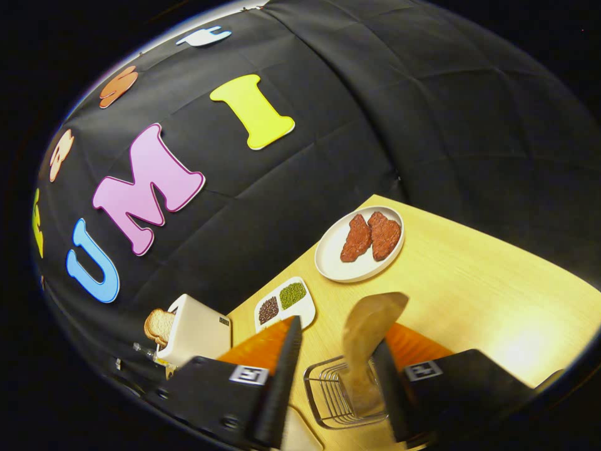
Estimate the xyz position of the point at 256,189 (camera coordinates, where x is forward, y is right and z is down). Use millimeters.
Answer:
(606, -137, -126)

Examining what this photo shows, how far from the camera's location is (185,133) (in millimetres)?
490

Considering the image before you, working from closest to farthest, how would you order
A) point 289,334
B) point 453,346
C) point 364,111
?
1. point 289,334
2. point 453,346
3. point 364,111

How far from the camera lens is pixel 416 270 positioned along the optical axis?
0.284m

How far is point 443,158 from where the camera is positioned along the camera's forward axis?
1.778 feet

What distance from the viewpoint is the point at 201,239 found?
1.900ft

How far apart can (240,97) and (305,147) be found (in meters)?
0.312

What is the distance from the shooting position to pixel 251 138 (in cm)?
56.3

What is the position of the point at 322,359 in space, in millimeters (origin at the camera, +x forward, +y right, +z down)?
(260, 27, 248)

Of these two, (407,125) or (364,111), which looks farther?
(364,111)

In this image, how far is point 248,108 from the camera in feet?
1.745

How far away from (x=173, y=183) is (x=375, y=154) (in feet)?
2.427

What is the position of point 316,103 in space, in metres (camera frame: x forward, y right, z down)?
(0.596, 0.038, -0.499)

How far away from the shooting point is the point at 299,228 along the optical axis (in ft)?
2.225

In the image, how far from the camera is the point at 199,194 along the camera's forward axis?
0.552 meters

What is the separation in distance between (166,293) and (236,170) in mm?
541

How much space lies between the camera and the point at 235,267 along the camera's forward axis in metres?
0.630

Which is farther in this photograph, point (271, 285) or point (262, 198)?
point (262, 198)

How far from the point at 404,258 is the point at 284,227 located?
41.7cm

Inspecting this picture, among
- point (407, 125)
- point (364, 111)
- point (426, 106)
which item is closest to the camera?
point (426, 106)

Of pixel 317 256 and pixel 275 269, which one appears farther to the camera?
pixel 275 269

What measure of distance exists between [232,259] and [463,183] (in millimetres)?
868

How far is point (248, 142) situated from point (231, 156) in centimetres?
7.2
